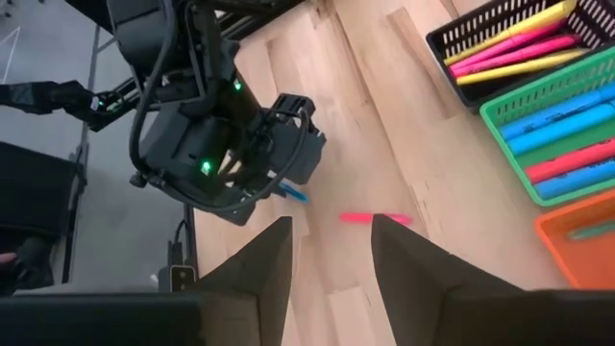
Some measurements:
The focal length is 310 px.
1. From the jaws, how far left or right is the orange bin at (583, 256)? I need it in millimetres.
247 mm to the right or so.
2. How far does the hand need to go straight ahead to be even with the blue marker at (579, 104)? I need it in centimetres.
22.1 cm or so.
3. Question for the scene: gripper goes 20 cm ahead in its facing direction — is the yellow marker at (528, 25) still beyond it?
Yes
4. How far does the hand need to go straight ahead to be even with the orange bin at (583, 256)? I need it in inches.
5.7 in forward.
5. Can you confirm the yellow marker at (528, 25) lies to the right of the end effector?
Yes
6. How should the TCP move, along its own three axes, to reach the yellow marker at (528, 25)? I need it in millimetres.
Go 241 mm to the right, 91 mm up and 288 mm forward.
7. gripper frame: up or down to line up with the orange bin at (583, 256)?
In the gripper frame, the vertical direction toward the orange bin at (583, 256) is down.
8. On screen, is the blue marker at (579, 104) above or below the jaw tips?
In the image, the blue marker at (579, 104) is above the jaw tips.
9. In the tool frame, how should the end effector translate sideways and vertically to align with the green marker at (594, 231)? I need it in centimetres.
Aligning the claw with the green marker at (594, 231) in the gripper's frame takes 25.6 cm to the right and 9.2 cm down.
